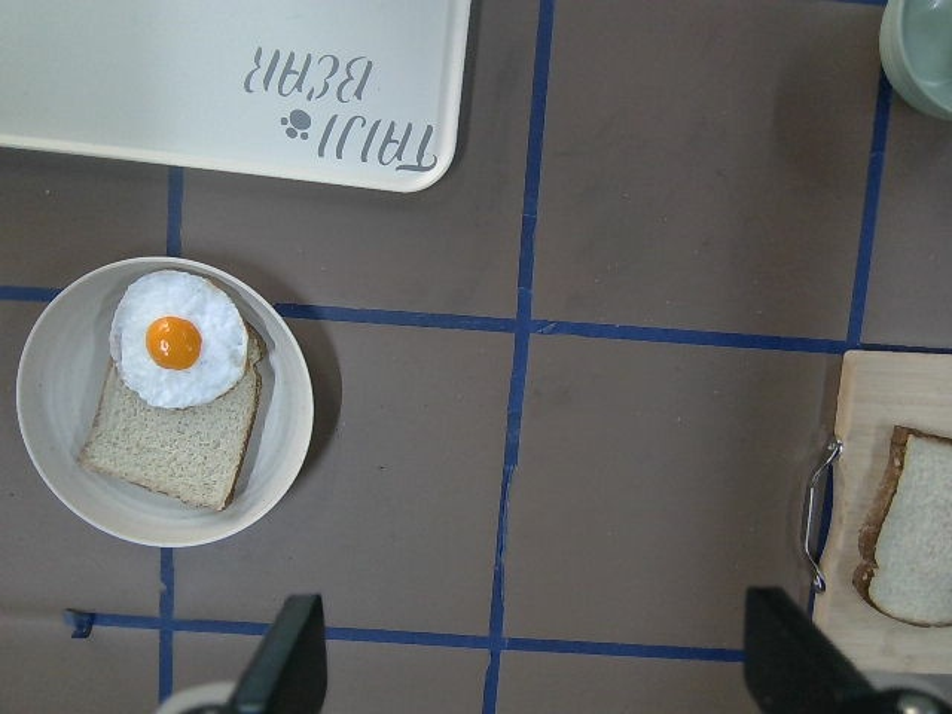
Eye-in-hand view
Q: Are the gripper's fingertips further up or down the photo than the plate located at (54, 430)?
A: Down.
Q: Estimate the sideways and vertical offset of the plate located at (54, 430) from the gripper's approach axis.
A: 30.7 centimeters left; 2.8 centimeters down.
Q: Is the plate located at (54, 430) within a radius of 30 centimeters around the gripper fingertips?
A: No.
